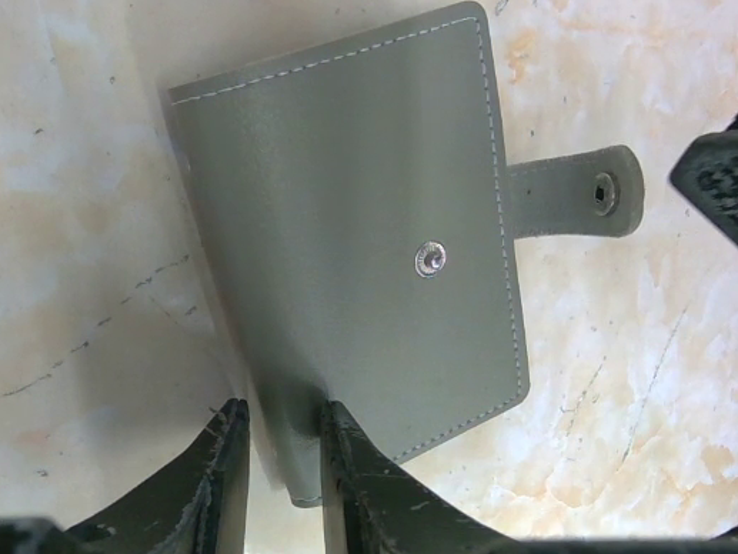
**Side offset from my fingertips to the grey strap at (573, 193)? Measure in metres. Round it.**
Right by 0.07 metres

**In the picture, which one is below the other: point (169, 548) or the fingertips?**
Point (169, 548)

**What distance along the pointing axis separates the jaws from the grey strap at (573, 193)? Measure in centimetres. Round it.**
4 centimetres

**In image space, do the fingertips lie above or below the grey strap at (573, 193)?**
Below

